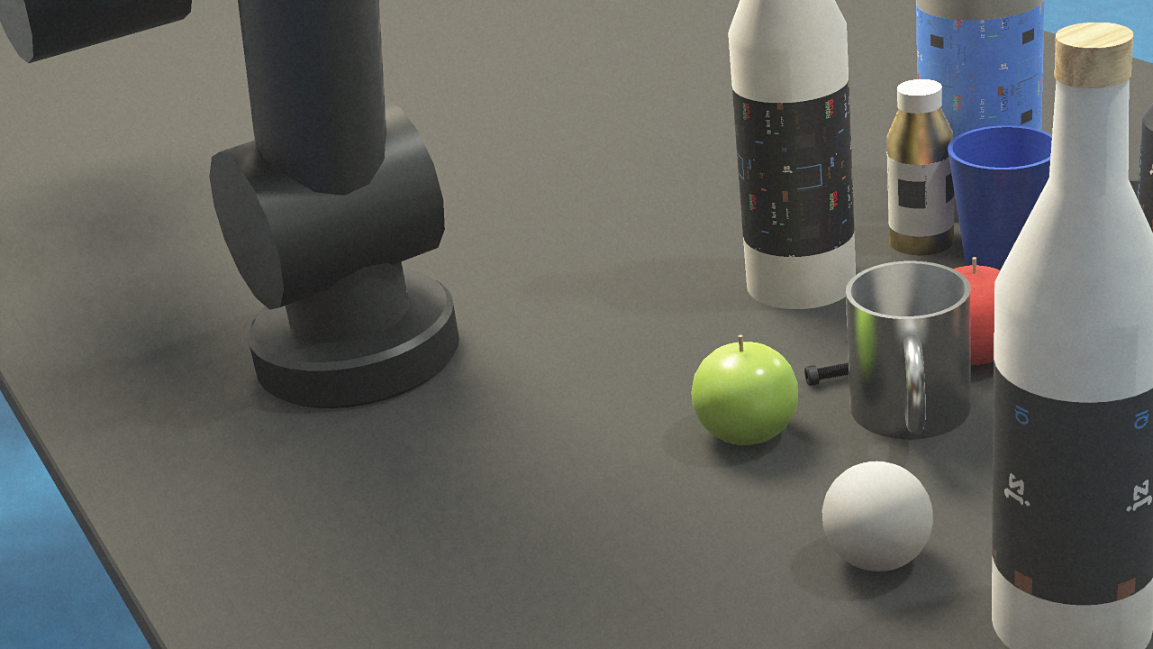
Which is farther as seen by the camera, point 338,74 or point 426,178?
point 426,178

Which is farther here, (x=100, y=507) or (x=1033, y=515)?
(x=100, y=507)

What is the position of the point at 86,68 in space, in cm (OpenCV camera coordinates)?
(-52.9, -27.5, 175.0)

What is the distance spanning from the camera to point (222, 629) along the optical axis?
870 mm

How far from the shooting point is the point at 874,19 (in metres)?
1.597

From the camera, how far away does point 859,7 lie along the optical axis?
1632 mm

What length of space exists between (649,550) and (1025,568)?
0.709 ft

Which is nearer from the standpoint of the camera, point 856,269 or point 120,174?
point 856,269

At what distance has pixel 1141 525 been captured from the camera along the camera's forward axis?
732mm

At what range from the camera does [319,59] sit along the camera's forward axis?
94.3 cm

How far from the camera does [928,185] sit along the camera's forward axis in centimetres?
112.5

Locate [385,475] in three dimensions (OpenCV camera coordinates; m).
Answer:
(-0.115, 0.091, 0.983)

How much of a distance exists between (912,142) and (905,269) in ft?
0.560

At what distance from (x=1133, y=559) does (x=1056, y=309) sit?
13.7 centimetres

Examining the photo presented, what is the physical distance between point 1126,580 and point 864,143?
0.649 meters

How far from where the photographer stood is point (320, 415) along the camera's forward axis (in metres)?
1.053

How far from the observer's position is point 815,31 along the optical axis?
101.5cm
